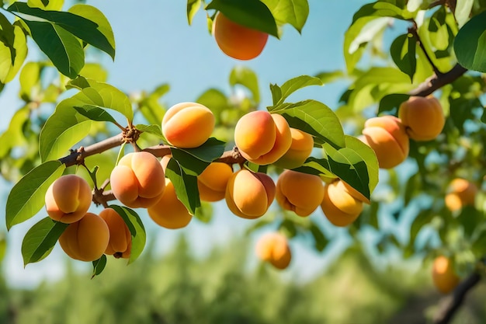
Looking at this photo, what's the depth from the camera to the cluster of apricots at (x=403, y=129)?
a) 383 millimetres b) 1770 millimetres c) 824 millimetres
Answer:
c) 824 millimetres
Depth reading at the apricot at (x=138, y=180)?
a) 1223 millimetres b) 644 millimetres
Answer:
b) 644 millimetres
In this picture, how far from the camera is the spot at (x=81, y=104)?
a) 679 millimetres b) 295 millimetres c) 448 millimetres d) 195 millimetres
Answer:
a) 679 millimetres
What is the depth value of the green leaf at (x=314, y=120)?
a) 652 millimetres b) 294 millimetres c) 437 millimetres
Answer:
a) 652 millimetres
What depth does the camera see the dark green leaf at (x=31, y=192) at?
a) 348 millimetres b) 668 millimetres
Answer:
b) 668 millimetres
